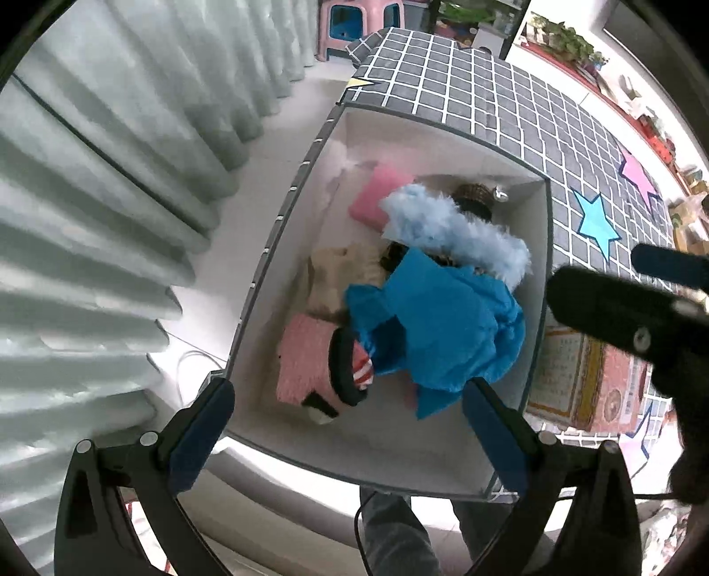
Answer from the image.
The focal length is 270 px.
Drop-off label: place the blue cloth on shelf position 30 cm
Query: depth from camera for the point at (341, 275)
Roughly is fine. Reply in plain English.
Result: 21 centimetres or so.
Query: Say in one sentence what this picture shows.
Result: A gripper is held over an open bin containing several soft, colourful items, next to a table with a grid-patterned cover.
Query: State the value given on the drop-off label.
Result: The label gives 30 cm.
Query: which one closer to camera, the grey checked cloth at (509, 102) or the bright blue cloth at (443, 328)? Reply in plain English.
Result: The bright blue cloth is nearer.
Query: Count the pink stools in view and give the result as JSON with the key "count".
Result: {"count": 1}
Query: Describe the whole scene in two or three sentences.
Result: An open, pale bin holds a jumble of soft items in blue, pink, beige and black, with dark gripper fingers reaching in from the bottom of the view. To the right is a surface covered in a dark grid pattern with stars, with a printed box near the bin. A pale, pleated curtain hangs on the left, and a pink stool stands at the top.
